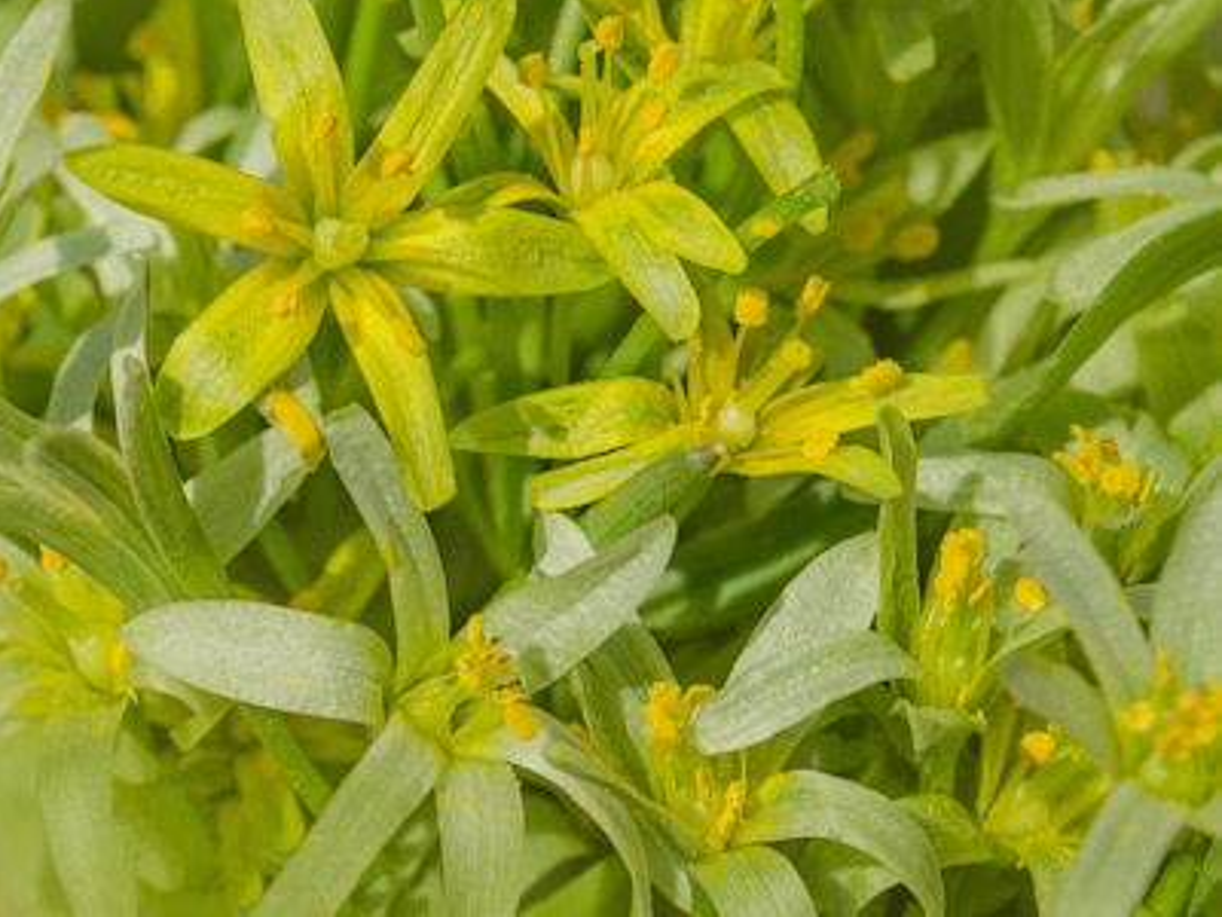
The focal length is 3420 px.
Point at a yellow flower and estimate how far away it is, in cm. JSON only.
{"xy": [722, 411], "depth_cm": 16.5}
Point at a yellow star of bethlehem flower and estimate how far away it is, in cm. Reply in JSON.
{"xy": [343, 224], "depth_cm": 16.2}
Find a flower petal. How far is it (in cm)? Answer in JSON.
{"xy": [294, 81], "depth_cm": 16.3}
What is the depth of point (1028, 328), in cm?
17.8
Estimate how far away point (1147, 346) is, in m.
0.175
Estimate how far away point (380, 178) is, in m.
0.162
